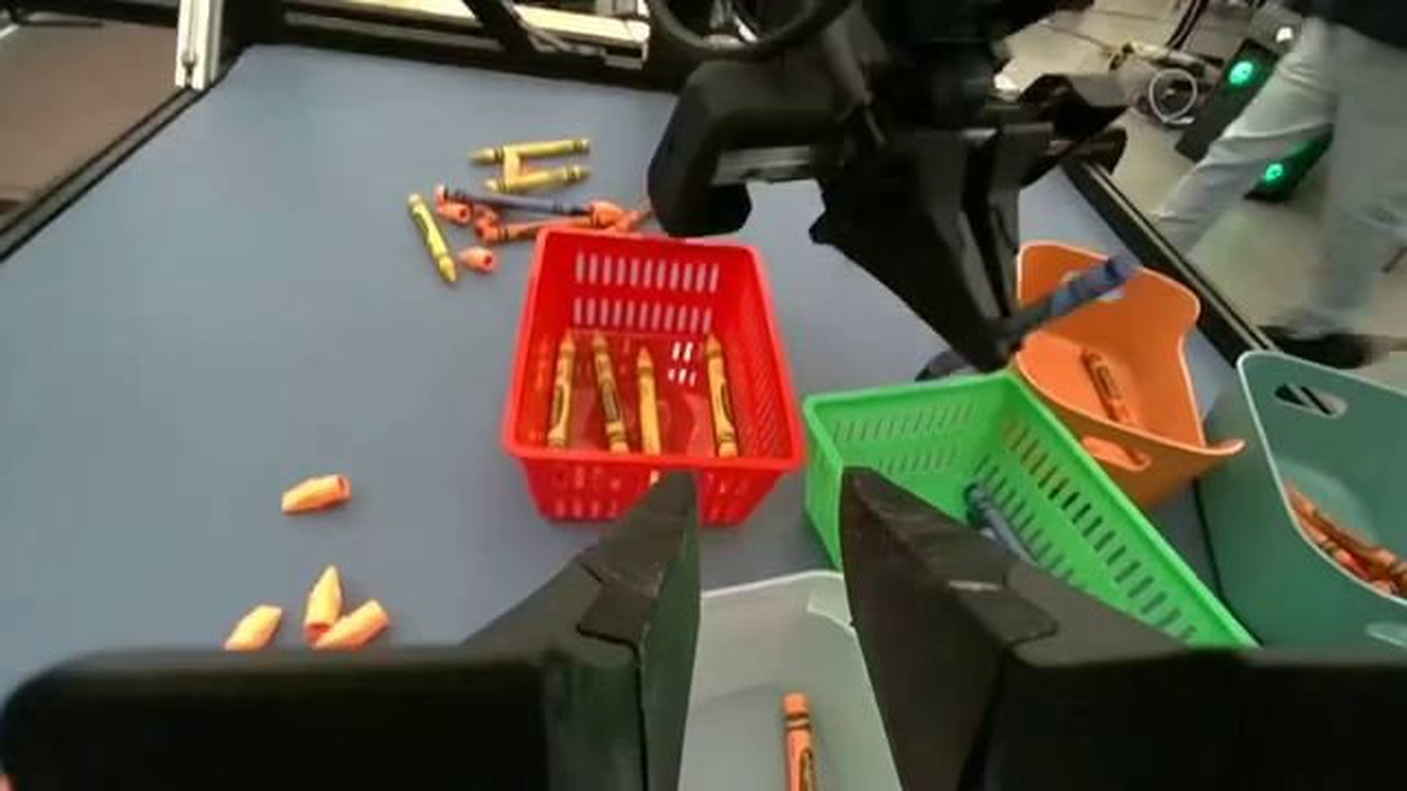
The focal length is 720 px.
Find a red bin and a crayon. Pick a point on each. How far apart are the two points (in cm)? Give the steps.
Red bin: at (662, 293), depth: about 38.1 cm
Crayon: at (719, 403), depth: about 35.3 cm
Gap in the image plane: about 6.5 cm
Depth gap = 38.1 - 35.3 = 2.8 cm
Straight-line distance = sqrt(gap in the image plane^2 + depth gap^2) = sqrt(6.5^2 + 2.8^2) = 7.1 cm
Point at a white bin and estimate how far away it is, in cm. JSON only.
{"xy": [779, 644], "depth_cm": 24.2}
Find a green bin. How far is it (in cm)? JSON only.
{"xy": [955, 431], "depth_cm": 33.0}
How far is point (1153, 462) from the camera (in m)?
0.313
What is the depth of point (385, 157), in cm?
50.1
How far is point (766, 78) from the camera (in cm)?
20.8
